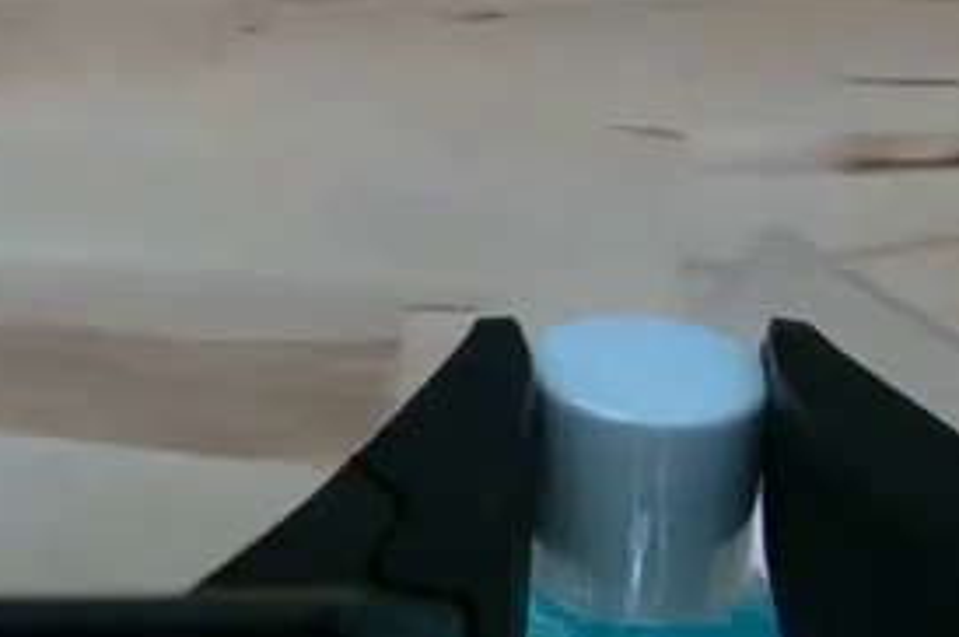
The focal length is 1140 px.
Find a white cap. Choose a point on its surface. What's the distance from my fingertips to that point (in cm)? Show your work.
Where the fingertips would meet: pixel (645, 368), depth ≈ 10.9 cm
White cap: pixel (649, 383), depth ≈ 9.7 cm
Ahead = object depth − fingertip depth = 9.7 − 10.9 = -1.2 cm
Right of the fingertips ≈ -0.1 cm
Down from the fingertips ≈ -0.1 cm
Straight-line distance = √(ahead² + right² + down²) = √((-1.2)² + (-0.1)² + (-0.1)²) = 1.2 cm
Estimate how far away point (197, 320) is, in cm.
27.8
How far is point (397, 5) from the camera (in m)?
0.30
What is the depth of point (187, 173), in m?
0.30
